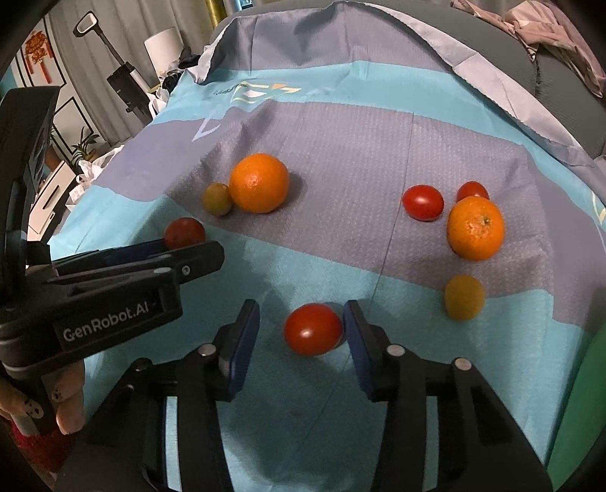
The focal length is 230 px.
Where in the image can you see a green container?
(583,408)

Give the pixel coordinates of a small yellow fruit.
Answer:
(464, 297)

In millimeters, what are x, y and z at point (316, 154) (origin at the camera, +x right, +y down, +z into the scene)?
(11, -87, 204)

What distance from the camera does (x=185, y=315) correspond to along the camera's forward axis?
0.142 metres

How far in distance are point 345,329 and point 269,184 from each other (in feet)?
0.347

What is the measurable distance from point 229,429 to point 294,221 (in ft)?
0.484

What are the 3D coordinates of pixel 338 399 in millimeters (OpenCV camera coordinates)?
(18, 79, 102)

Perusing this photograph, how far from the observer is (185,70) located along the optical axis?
42.3 cm

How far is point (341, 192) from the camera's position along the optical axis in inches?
7.06

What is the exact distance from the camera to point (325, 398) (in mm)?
103

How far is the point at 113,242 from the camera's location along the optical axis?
0.621 ft

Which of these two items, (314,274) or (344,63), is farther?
(344,63)

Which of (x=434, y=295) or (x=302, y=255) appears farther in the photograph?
(x=302, y=255)

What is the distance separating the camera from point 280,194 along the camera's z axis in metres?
0.164

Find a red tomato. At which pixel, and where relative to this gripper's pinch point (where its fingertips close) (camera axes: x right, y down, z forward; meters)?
(313,329), offset (0.003, 0.003, -0.022)

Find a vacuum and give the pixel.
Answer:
(121, 76)

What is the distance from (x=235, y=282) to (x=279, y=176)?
79mm

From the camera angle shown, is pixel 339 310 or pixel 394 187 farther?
pixel 394 187

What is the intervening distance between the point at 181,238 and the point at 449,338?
18.4 cm

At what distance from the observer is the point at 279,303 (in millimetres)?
141

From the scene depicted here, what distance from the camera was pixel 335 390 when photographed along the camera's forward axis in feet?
0.345
